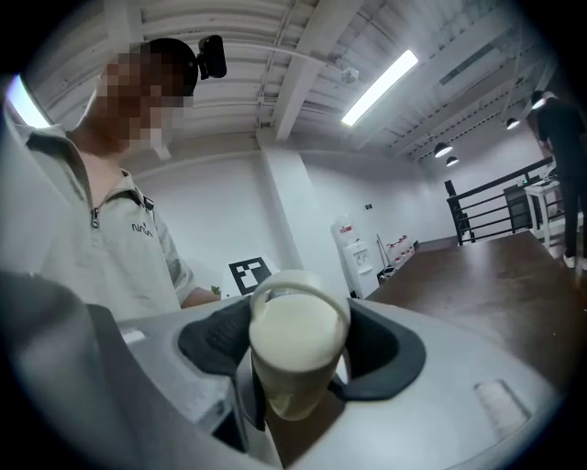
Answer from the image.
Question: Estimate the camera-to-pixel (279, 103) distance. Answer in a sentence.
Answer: From where the picture was taken, pixel (279, 103) is about 1.31 meters away.

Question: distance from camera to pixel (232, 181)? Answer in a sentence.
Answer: Pixel (232, 181) has a depth from the camera of 1.60 meters.

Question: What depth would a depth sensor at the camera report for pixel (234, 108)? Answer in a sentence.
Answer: The range from the camera to pixel (234, 108) is 1.26 meters.

